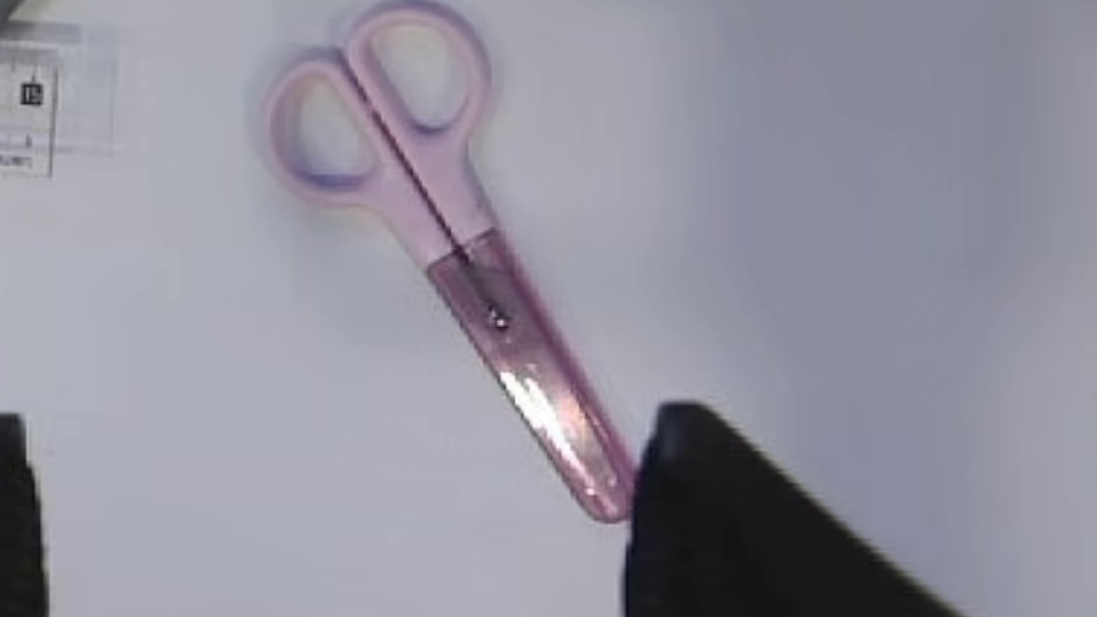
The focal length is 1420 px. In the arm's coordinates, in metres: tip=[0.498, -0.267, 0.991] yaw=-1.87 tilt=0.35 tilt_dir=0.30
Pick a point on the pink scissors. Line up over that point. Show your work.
Pink scissors: at (437, 205)
Going straight down, the gripper lands at: (492, 141)
Error right in the image: about -0.012 m
Error up in the image: about -0.013 m
Image right, in the arm's axes = (cos(yaw), sin(yaw)) = (cos(-1.87), sin(-1.87)) = (-0.295, -0.956)
Image up, in the arm's axes = (-sin(yaw), cos(yaw)) = (0.956, -0.295)
Move = error right * image right + error up * image up = -0.012 * (-0.295, -0.956) + (-0.013) * (0.956, -0.295) = (-0.009, 0.015) m
New position = tip + move = (0.498, -0.267) + (-0.009, 0.015) = (0.489, -0.252) m
Distance to move = sqrt((-0.009)^2 + 0.015^2) = 0.017 m
Lined up before the move (within 0.02 m)? 0.017 < 0.02, so yes
